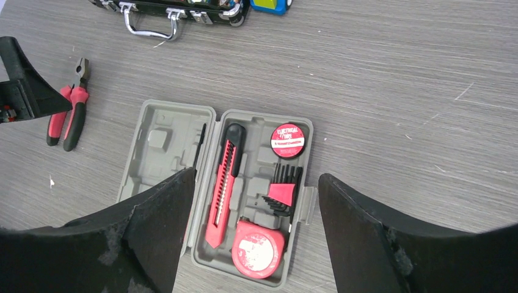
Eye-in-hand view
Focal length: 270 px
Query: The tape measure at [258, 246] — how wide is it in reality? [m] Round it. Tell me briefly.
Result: The width of the tape measure at [258, 246] is 0.06 m.
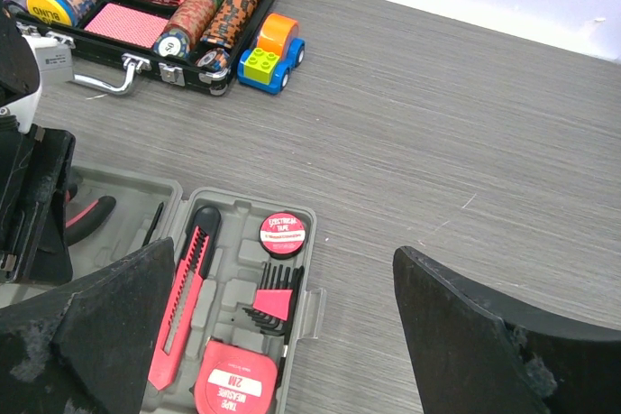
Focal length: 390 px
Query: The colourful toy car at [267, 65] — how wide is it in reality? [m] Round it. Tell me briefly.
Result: The width of the colourful toy car at [267, 65] is 0.05 m.
